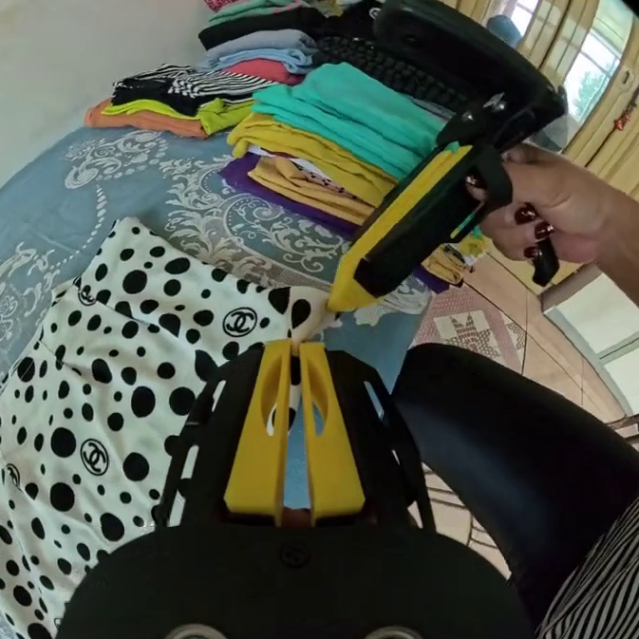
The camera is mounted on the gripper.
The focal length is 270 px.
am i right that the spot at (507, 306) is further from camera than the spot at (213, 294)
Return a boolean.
True

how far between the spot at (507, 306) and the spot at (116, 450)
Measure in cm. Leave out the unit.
198

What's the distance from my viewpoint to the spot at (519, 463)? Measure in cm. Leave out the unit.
25

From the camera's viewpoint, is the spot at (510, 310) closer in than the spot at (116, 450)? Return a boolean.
False

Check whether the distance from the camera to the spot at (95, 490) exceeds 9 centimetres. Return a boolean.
True

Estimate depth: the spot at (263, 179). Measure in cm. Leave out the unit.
45

